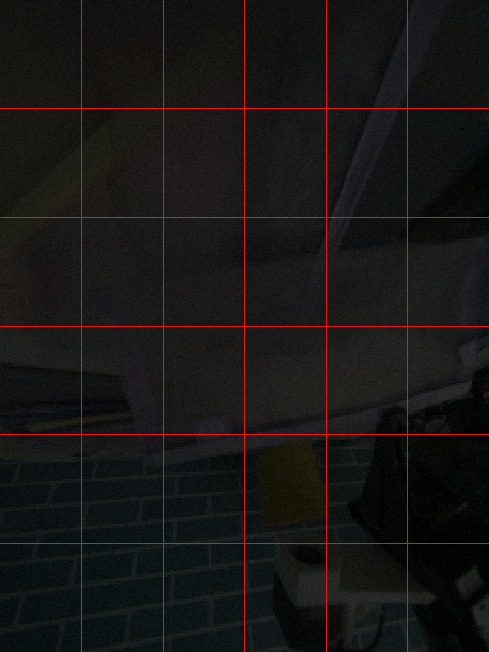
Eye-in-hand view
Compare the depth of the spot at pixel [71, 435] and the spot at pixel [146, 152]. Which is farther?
The spot at pixel [71, 435] is further away.
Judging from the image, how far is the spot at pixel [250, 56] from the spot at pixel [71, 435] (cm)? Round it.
41 cm or so.
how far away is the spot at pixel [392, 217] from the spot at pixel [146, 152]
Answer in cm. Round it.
About 15 cm, straight-line.
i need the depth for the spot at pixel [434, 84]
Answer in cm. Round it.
Estimated at 15 cm.
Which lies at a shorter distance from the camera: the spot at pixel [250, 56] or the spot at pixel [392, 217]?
The closer one is the spot at pixel [250, 56].
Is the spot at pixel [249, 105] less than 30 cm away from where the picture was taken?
yep
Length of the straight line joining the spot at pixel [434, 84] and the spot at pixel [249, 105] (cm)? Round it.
The distance is about 9 cm.
